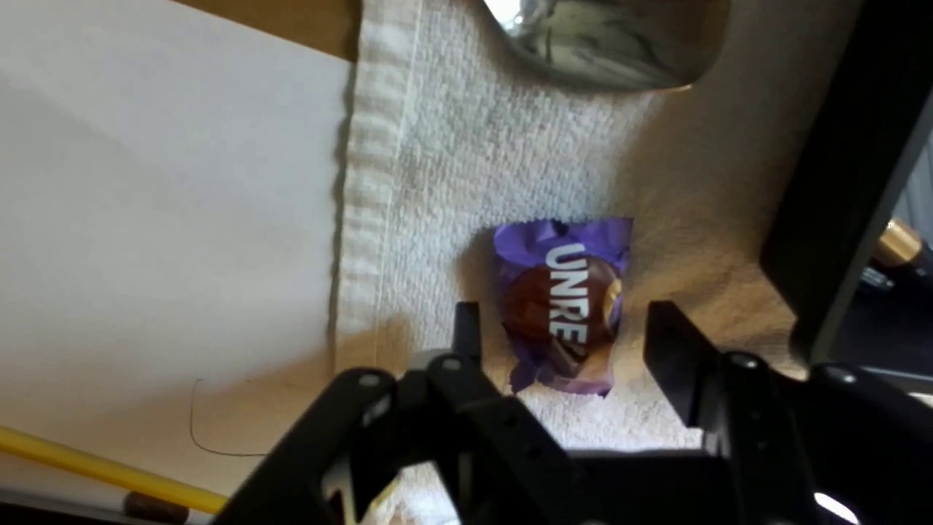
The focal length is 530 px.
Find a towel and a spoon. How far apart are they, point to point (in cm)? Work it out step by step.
Towel: at (487, 146), depth ≈ 16.3 cm
Spoon: at (617, 44), depth ≈ 14.5 cm
Gap across the image ≈ 4.2 cm
Depth gap = 16.3 - 14.5 = 1.8 cm
Total distance = √(gap across the image² + depth gap²) = √(4.2² + 1.8²) = 4.6 cm
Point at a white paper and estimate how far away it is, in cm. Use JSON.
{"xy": [173, 111], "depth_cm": 15.6}
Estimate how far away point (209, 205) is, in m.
0.17
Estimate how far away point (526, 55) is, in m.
0.15
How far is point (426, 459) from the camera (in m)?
0.12
